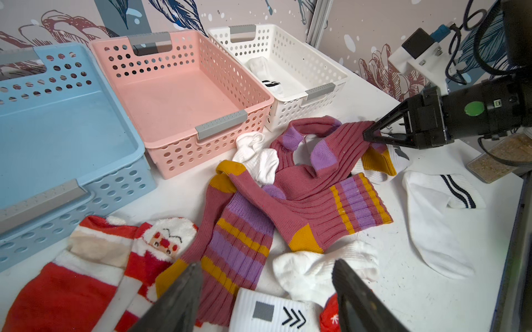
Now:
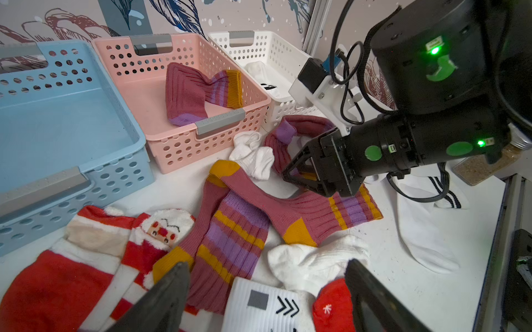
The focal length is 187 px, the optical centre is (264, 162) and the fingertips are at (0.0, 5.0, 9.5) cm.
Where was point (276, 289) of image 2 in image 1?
[282, 300]
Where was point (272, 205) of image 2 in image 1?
[278, 209]
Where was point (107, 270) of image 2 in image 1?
[111, 282]
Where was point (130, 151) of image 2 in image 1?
[129, 161]
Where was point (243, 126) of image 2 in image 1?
[245, 128]
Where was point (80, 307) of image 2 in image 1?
[85, 320]
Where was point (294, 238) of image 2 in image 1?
[299, 245]
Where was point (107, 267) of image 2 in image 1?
[110, 278]
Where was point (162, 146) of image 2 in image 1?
[162, 153]
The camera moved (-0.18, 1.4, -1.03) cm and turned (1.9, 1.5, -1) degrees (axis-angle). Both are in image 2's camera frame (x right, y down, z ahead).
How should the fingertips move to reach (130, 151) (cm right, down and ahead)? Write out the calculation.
Same point in image 1: (129, 161)
Lens distortion: small, but non-square pixels can throw off triangulation
Depth by eye ≈ 20.7 cm
Right of the camera = (x - centre x) * depth / focal length = (130 - 264) * 20.7 / 187 = -14.8 cm
Down from the camera = (y - centre y) * depth / focal length = (151 - 162) * 20.7 / 187 = -1.2 cm
From the fingertips = (right, down, depth) - fingertips = (-14.8, -1.2, 20.7) - (0.0, 5.0, 9.5) = (-14.8, -6.2, 11.2) cm
Between the fingers? no
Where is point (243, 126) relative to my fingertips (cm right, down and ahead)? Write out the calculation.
Same point in image 1: (245, 128)
Lens distortion: small
Without the rotation = (245, 128) rotated by (-1.9, -1.5, 1) degrees = (241, 134)
Disparity in y = 134 - 126 = 8 px, too small to triangulate
Depth by eye ≈ 33.6 cm
Right of the camera ≈ -3.9 cm
Down from the camera ≈ -5.9 cm
From the fingertips = (right, down, depth) - fingertips = (-3.9, -5.9, 33.6) - (0.0, 5.0, 9.5) = (-3.9, -10.9, 24.1) cm
Between the fingers? no
